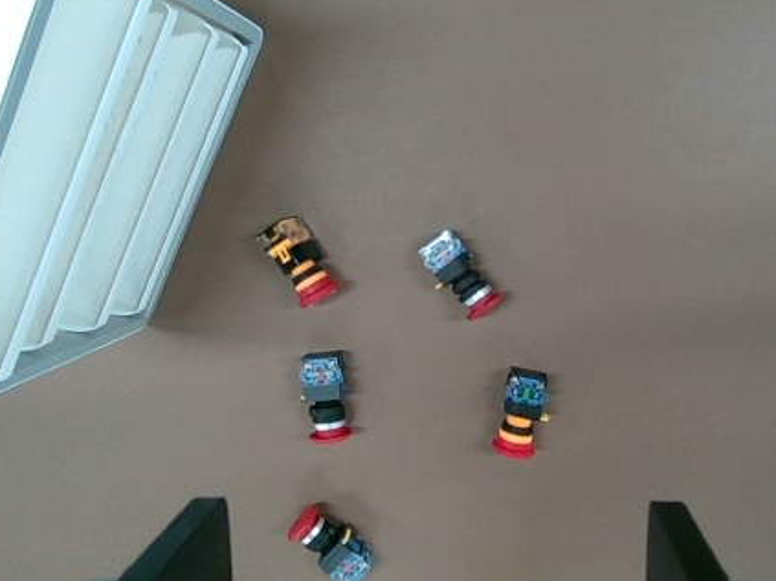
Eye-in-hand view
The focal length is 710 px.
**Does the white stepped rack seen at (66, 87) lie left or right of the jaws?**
left

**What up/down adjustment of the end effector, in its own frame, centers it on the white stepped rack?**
up: 14.3 centimeters

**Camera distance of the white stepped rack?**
37.7 centimeters

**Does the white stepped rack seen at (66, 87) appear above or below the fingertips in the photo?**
above

